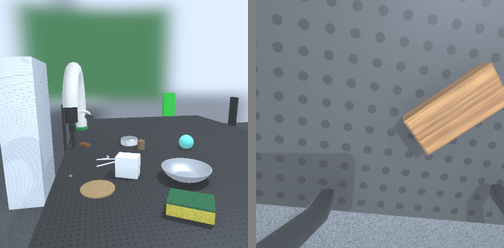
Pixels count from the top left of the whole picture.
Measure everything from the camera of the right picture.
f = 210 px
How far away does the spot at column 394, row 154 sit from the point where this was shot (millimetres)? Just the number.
141
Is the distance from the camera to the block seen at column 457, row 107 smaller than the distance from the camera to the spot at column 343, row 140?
yes
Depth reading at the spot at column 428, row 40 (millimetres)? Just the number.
119
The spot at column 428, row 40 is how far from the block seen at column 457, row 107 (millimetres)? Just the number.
42
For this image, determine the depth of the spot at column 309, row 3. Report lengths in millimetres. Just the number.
118
